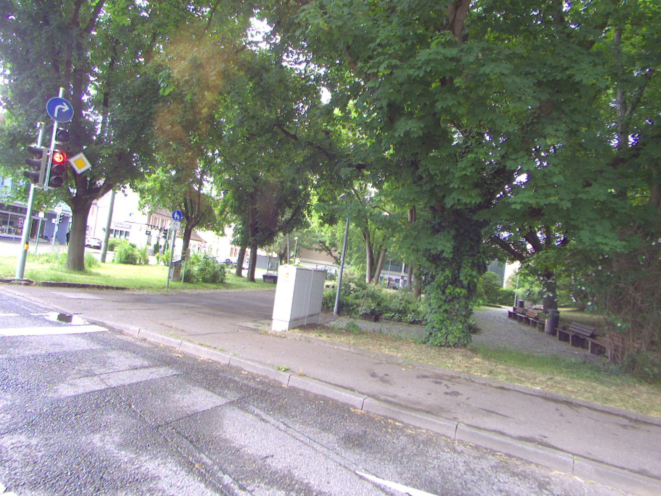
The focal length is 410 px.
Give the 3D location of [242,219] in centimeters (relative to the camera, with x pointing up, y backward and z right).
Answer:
(220, -3221, -700)

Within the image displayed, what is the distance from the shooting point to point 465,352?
830 centimetres

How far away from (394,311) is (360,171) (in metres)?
7.19

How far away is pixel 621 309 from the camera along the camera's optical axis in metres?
8.63

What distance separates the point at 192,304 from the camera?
11842 millimetres

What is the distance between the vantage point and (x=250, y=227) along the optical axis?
2649cm

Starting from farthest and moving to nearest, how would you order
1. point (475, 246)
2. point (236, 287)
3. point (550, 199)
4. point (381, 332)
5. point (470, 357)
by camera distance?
point (236, 287) → point (381, 332) → point (475, 246) → point (470, 357) → point (550, 199)

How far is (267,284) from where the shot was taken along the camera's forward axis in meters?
28.4

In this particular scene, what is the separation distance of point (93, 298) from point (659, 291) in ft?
39.5

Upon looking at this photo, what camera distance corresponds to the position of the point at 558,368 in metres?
8.39

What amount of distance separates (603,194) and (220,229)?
33.7m

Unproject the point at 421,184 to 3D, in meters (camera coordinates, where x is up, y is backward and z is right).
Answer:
(1.11, -7.57, 1.66)

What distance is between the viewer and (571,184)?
6326 mm

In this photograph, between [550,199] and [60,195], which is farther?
[60,195]

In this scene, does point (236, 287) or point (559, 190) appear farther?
point (236, 287)

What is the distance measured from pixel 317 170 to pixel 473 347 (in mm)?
5226

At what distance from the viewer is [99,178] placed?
1416 cm

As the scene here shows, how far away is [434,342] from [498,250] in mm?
26264

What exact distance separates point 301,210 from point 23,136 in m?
17.2

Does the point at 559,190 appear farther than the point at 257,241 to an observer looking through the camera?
No

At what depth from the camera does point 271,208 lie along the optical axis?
87.8 feet

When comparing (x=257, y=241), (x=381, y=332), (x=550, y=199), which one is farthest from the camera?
(x=257, y=241)

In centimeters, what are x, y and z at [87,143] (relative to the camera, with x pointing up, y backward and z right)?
(354, -1409, -852)
